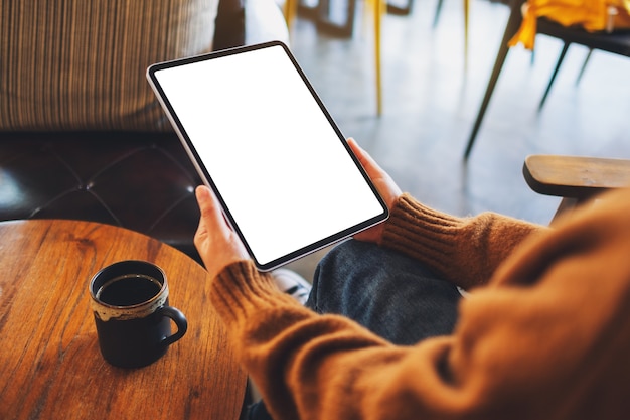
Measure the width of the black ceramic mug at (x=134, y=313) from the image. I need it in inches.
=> Around 3.2 in
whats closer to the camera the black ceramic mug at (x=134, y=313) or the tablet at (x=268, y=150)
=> The black ceramic mug
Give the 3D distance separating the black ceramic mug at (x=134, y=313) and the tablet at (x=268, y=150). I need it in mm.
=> Around 249 mm
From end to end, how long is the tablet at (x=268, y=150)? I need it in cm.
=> Around 26.1 cm
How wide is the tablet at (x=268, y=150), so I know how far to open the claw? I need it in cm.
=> Around 15.4 cm
